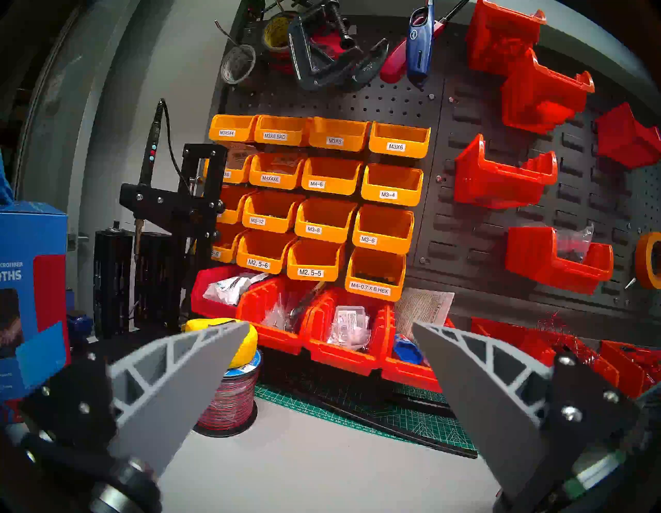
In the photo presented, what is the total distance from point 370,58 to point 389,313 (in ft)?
1.215

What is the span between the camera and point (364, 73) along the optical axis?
331 mm

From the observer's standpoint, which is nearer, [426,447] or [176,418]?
[176,418]

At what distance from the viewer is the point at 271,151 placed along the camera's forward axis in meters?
0.470

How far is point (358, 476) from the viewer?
0.251m

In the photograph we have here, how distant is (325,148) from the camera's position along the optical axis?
446mm

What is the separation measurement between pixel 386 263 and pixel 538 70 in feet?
1.201

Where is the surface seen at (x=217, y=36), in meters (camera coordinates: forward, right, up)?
(0.640, -0.347, 0.680)

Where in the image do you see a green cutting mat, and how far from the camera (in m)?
[357, 408], 0.371 m

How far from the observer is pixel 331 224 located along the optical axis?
18.43 inches

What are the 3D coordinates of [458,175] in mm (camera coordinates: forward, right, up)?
(403, 217, 137)

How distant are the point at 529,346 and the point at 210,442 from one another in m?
0.479

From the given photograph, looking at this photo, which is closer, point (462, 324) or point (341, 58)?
point (341, 58)

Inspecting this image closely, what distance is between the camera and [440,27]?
327 mm

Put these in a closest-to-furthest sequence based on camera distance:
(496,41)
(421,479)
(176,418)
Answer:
1. (176,418)
2. (421,479)
3. (496,41)

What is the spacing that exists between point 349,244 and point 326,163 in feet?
0.507

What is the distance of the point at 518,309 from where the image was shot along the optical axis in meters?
0.429

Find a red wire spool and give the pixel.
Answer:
(229, 394)

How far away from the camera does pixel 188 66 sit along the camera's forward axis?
668 millimetres
